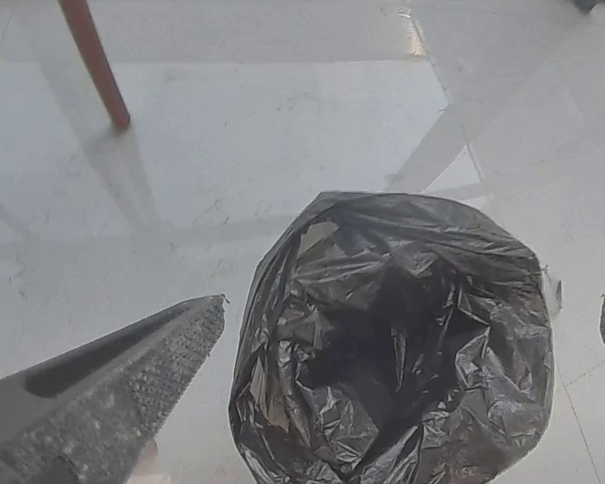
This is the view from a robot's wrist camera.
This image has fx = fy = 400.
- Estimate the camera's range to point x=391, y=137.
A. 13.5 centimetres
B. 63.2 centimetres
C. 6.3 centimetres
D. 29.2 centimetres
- B. 63.2 centimetres
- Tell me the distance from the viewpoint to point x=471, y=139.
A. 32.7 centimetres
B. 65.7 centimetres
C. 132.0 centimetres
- B. 65.7 centimetres
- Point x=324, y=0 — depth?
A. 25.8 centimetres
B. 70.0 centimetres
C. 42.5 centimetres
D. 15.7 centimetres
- B. 70.0 centimetres
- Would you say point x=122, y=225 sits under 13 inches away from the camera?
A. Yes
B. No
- B. No
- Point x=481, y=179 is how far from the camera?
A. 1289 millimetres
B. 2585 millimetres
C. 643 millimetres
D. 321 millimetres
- C. 643 millimetres
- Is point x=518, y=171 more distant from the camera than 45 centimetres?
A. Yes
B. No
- A. Yes
